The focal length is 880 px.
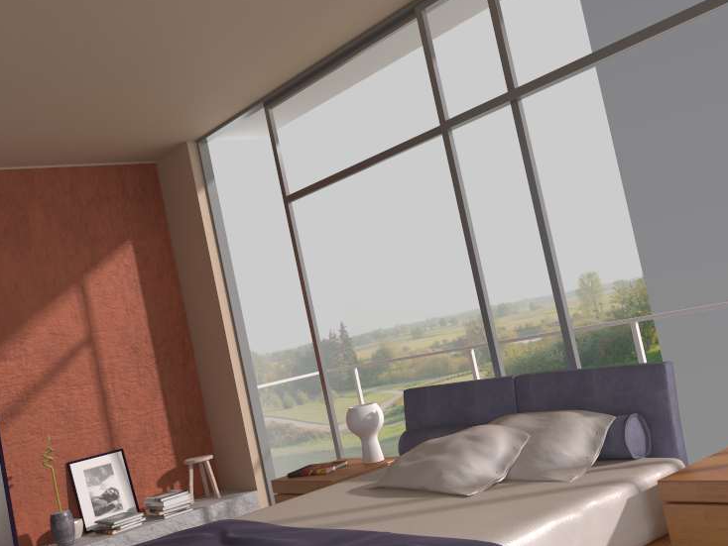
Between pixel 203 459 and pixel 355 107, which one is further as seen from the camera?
pixel 355 107

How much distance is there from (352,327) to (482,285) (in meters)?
19.0

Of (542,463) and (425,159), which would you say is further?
(425,159)

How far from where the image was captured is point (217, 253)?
23.4 feet

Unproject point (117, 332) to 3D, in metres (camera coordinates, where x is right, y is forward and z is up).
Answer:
(-2.01, 7.08, -0.48)

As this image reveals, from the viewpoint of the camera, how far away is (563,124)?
24352 mm

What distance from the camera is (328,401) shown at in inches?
249

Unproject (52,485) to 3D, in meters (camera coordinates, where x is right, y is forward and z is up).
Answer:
(-2.36, 6.52, -1.60)

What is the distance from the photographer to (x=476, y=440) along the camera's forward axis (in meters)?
3.94

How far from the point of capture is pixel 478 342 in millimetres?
23930

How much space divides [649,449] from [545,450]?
0.44m

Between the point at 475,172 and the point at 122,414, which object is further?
the point at 475,172

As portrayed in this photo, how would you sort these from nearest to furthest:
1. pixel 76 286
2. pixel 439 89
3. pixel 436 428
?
pixel 436 428 < pixel 439 89 < pixel 76 286

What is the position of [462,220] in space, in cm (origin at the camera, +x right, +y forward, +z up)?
(57, 510, 30)

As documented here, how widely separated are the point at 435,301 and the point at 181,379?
55.8ft

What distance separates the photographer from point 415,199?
24.2 m

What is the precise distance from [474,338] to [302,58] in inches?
738

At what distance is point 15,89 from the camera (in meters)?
5.17

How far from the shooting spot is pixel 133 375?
7.10 meters

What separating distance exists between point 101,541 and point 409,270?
18.3 metres

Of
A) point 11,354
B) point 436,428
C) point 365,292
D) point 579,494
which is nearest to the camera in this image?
point 579,494

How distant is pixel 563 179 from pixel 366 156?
5.41m

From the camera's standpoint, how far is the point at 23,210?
6786mm
